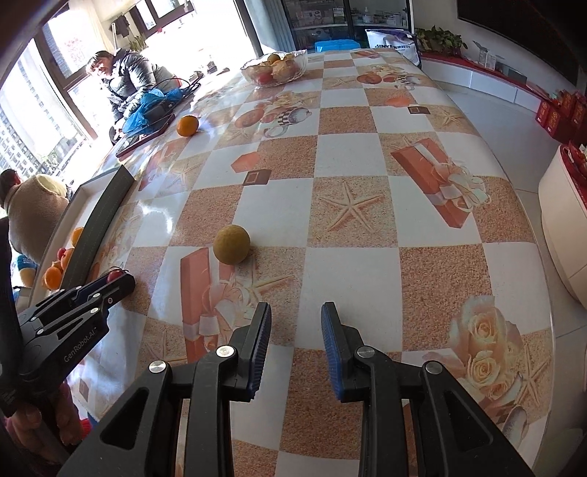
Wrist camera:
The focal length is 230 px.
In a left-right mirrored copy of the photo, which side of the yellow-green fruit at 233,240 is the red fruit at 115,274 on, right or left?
right
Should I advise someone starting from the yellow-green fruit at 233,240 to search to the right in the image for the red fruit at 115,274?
no
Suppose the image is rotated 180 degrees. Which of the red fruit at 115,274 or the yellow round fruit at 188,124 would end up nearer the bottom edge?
the yellow round fruit
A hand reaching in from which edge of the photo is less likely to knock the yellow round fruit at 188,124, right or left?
right
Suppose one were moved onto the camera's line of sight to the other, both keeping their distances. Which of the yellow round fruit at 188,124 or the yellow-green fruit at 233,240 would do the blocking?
the yellow-green fruit
